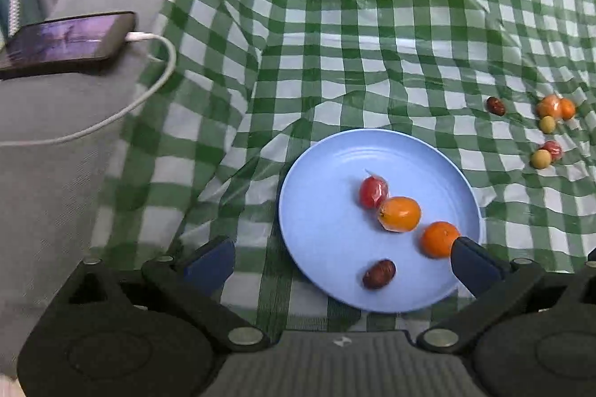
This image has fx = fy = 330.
Operator: To pick up the red fruit @ x=373, y=190, how wide is it across?
Robot: 3.2cm
Operator: Find the distance between the phone and the camera.
Robot: 20.5cm
Operator: I'm trying to tell which is farther from the camera, the red fruit @ x=373, y=190 or the dark date @ x=381, y=273.
Robot: the red fruit
